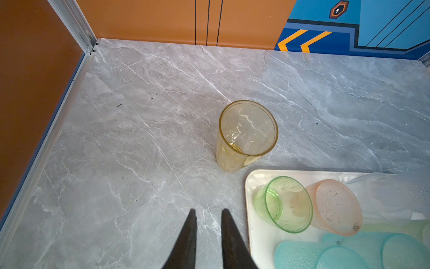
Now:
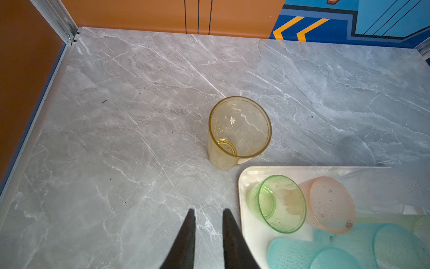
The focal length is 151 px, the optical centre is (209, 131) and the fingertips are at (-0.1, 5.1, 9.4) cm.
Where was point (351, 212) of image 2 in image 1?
[358, 215]
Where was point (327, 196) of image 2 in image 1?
[333, 200]
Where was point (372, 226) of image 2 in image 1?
[381, 235]
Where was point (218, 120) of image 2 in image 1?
[226, 124]
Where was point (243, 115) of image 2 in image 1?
[249, 120]
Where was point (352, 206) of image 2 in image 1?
[358, 209]
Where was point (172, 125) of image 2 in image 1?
[181, 129]
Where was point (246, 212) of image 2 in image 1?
[252, 215]
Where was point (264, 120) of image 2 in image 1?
[271, 122]
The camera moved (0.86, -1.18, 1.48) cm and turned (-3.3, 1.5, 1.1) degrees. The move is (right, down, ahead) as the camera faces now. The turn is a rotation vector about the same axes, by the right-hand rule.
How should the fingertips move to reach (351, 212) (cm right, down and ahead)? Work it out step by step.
Match in image 1: (358, 215)
Lens distortion: small
With the camera's turn undone = (358, 215) rotated by (3.3, -1.5, -1.1) degrees = (348, 199)
Shift in y = 199 - 212 = -13 px
Pixels from centre = 199 - 131 = 68 px
Depth = (focal length · move down - pixels from centre · move ahead) / shift = (151 · (-1.18) - 68 · 1.48) / (-13) = (-178.18 - 100.64) / (-13) = -278.82 / (-13) = 21.4 cm
Right of the camera ≈ 20.1 cm
Down from the camera ≈ 10.7 cm
From the fingertips = (right, down, depth) - fingertips = (20.1, 10.7, 21.4) - (-0.1, 5.1, 9.4) = (20.2, 5.6, 12.0) cm
Is that point where the fingertips would close? no
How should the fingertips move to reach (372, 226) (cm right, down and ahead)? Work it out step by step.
Match in image 1: (381, 235)
Lens distortion: small
With the camera's turn undone = (381, 235) rotated by (3.3, -1.5, -1.1) degrees = (368, 217)
Shift in y = 217 - 226 = -9 px, too small to triangulate
Depth by eye ≈ 19.9 cm
Right of the camera ≈ 21.4 cm
Down from the camera ≈ 11.8 cm
From the fingertips = (right, down, depth) - fingertips = (21.4, 11.8, 19.9) - (-0.1, 5.1, 9.4) = (21.5, 6.7, 10.5) cm
Is that point where the fingertips would close? no
